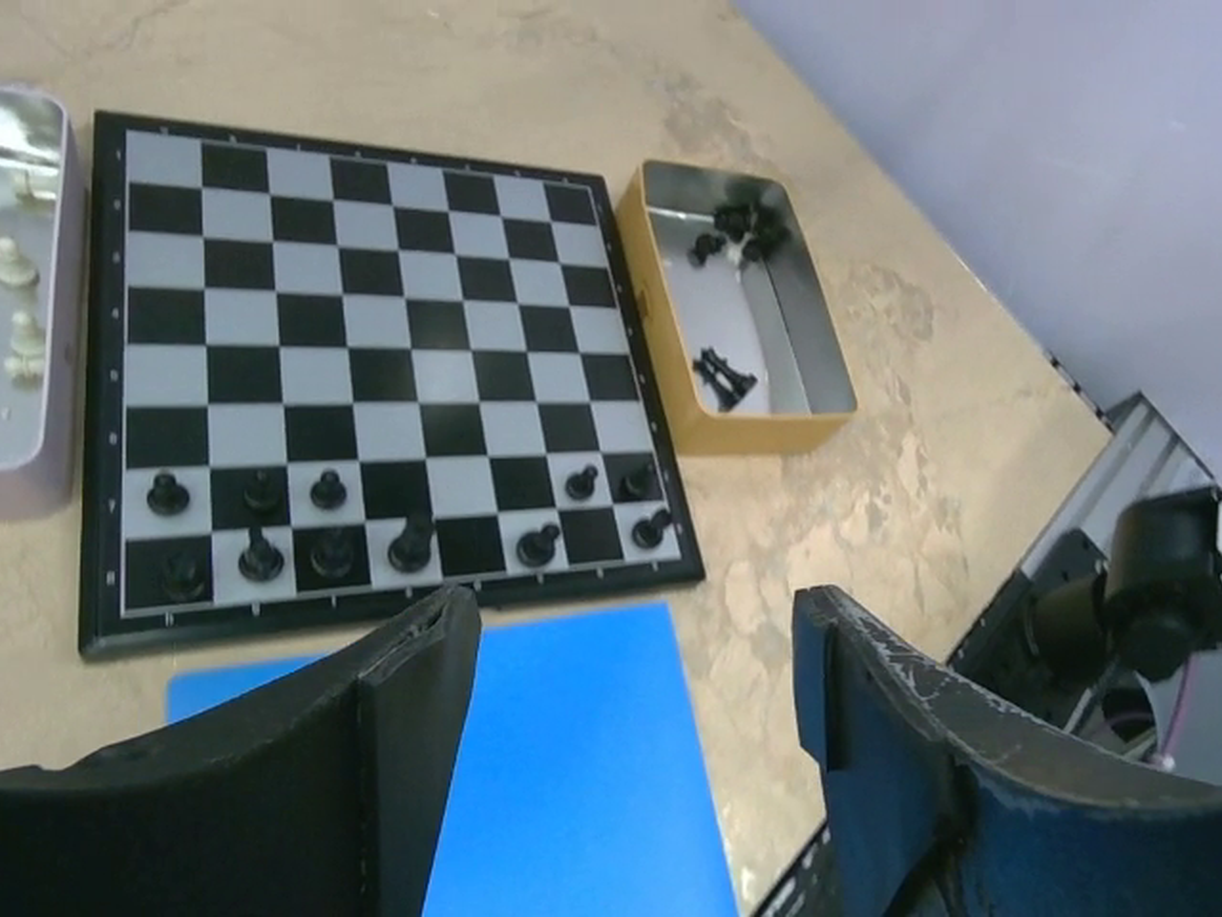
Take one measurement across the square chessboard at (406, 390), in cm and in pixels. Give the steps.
True size: about 27.6 cm
Edge pixels: (89, 384), (658, 395)
Size in the image = sqrt((658 - 89)^2 + (395 - 384)^2) = 569 px
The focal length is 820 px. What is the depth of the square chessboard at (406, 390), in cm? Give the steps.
Depth = focal length * true size / size in the image = 820 * 27.6 / 569 = 39.8 cm
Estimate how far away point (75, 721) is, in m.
0.317
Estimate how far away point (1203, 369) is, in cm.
67.4
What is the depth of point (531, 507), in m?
0.421
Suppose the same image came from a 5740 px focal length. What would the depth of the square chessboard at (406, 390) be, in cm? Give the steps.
Depth = focal length * true size / size in the image = 5740 * 27.6 / 569 = 278.4 cm
